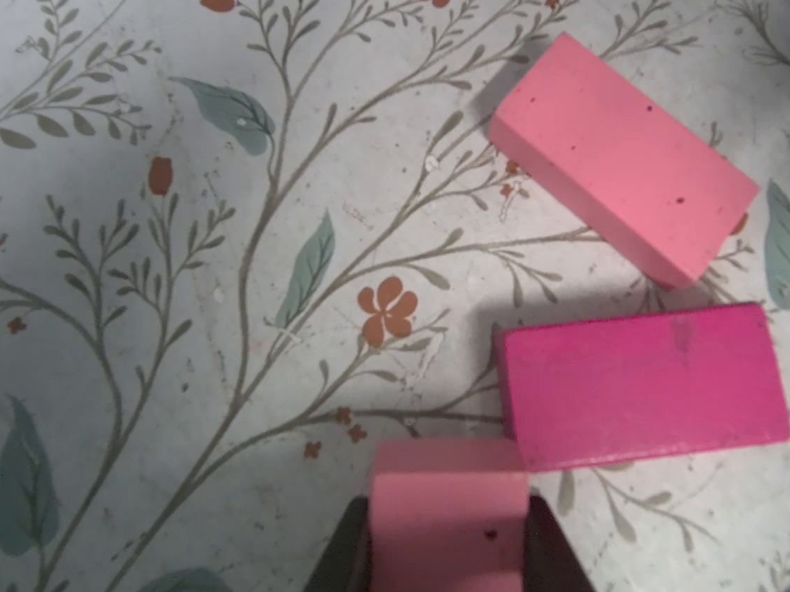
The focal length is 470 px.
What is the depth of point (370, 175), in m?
0.124
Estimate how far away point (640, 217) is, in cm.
10.9
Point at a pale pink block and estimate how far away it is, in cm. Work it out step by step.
Location: (623, 164)
Edges: (521, 81), (721, 246)
Apparent span = √((721 - 521)² + (246 - 81)²) = 259 px
Physical span ≈ 5.9 cm
Depth = focal length · physical span / apparent span = 470 · 5.9 / 259 = 10.7 cm
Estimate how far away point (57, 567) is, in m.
0.103
